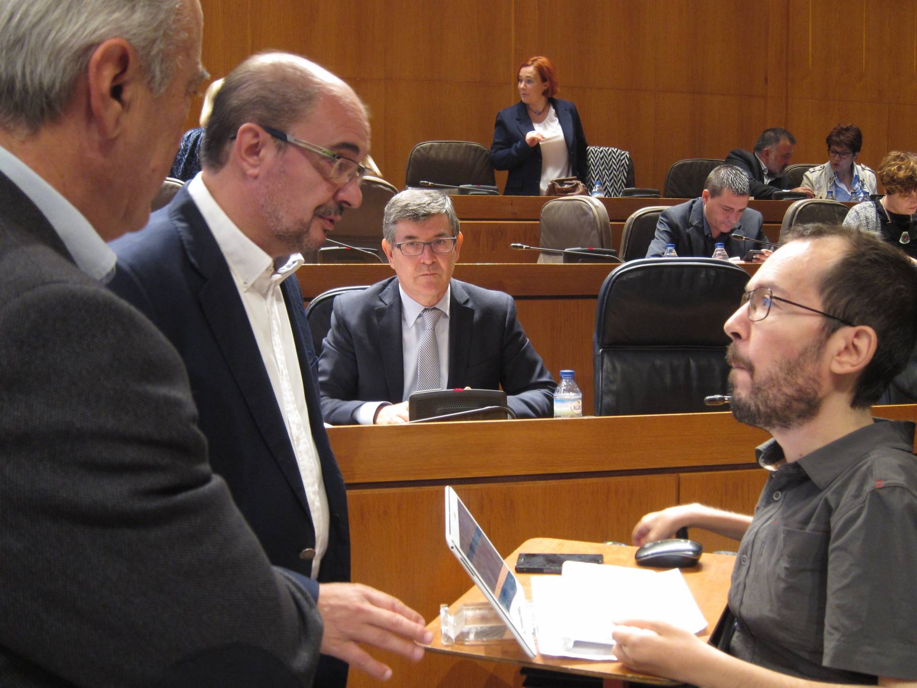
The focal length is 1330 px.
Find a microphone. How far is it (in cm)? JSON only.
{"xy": [570, 252], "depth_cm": 375.6}
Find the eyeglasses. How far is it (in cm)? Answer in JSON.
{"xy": [768, 298], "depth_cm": 175.1}
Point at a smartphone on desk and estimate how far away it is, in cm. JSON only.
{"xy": [551, 562], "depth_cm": 197.3}
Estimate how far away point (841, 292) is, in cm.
171.0
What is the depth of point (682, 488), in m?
2.244
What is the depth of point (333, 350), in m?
2.810
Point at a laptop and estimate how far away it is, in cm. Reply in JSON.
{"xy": [488, 572], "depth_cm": 172.4}
